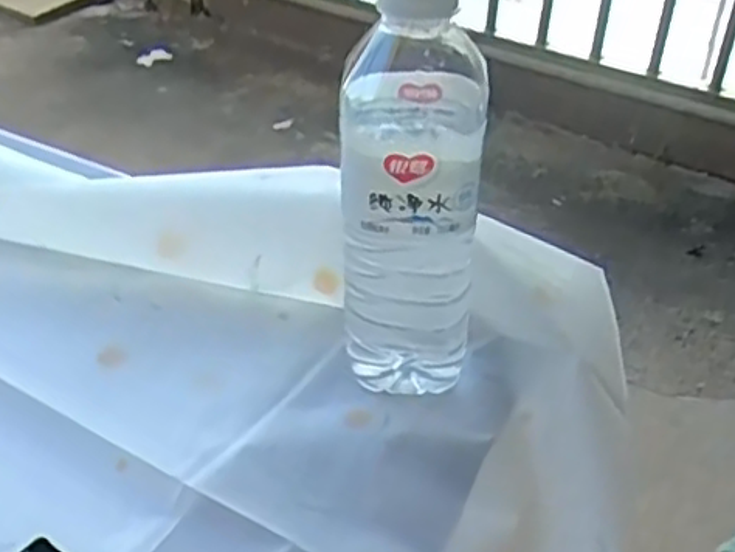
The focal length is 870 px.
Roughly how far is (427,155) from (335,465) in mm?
149

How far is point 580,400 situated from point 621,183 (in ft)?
4.243

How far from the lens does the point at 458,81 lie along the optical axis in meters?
0.388

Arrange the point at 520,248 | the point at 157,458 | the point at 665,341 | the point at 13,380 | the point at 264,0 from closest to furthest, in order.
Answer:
the point at 157,458 → the point at 13,380 → the point at 520,248 → the point at 665,341 → the point at 264,0

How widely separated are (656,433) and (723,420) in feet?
0.318

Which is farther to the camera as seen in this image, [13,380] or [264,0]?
[264,0]

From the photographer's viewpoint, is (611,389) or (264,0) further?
(264,0)

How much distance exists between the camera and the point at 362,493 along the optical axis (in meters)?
0.386

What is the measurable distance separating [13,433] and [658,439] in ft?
2.969

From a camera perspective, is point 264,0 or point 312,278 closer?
point 312,278

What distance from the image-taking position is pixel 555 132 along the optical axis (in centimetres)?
179.8

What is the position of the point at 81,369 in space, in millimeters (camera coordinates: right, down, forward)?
(-148, 49, 453)

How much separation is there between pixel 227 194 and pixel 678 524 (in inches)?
30.43

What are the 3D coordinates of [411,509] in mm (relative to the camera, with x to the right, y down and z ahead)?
(20, 104, 386)

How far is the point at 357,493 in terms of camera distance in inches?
15.21

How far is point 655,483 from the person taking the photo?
1069 millimetres

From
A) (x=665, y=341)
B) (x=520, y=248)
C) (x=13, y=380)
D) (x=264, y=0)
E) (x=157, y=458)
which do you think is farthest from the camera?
(x=264, y=0)

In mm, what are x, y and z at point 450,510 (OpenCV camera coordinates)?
(37, 105, 389)

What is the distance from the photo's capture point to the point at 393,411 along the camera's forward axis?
42.9cm

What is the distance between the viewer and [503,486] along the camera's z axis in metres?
0.402

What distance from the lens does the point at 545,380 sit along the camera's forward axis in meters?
0.429

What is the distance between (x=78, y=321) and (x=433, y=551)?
0.234 meters

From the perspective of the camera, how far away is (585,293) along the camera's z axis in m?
0.481
